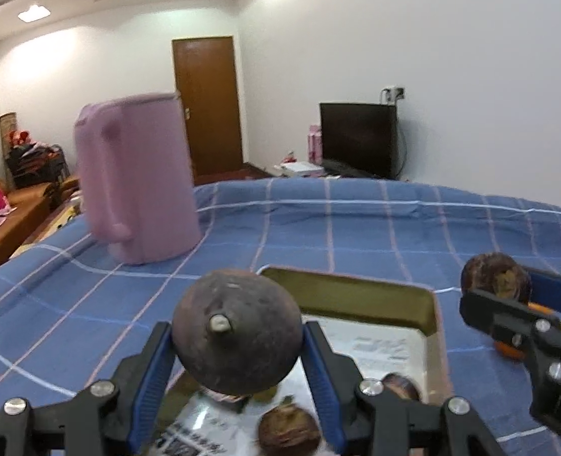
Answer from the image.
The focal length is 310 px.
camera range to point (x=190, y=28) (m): 3.55
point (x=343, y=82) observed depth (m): 2.05
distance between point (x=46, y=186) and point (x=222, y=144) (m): 2.49
